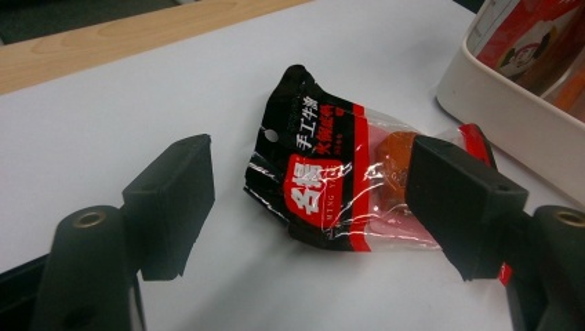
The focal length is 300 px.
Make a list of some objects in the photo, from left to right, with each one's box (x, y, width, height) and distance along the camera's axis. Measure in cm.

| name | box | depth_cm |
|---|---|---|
| black red snack packet | [244, 65, 251, 186] | 17.0 |
| white plastic bin | [437, 6, 148, 199] | 19.8 |
| red food package | [468, 0, 116, 80] | 18.6 |

